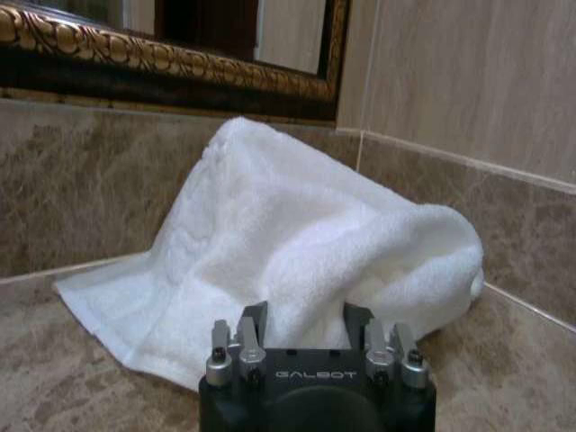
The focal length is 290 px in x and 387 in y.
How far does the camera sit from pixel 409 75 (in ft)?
1.562

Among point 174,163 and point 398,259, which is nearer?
point 398,259

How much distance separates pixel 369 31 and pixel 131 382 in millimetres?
519

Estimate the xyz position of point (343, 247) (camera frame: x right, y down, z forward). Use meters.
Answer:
(0.034, 0.014, 0.195)

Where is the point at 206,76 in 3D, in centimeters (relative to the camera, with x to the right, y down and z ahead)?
(-9.4, -11.7, 32.2)

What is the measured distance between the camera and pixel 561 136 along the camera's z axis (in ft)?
1.143

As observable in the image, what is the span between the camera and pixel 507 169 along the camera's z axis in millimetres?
384

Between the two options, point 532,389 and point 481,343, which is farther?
point 481,343

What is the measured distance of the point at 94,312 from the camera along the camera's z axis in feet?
0.780

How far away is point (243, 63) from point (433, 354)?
308mm

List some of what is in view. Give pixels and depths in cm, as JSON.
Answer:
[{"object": "towel", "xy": [306, 226], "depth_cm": 22.1}]

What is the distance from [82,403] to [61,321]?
76mm

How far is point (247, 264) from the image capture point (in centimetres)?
20.7

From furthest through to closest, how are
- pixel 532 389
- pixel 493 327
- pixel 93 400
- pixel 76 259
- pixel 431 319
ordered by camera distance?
pixel 493 327, pixel 76 259, pixel 532 389, pixel 431 319, pixel 93 400

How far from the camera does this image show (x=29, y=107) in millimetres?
246

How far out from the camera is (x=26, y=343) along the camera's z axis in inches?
8.24

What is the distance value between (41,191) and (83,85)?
7.9 centimetres

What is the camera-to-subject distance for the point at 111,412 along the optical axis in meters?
0.177
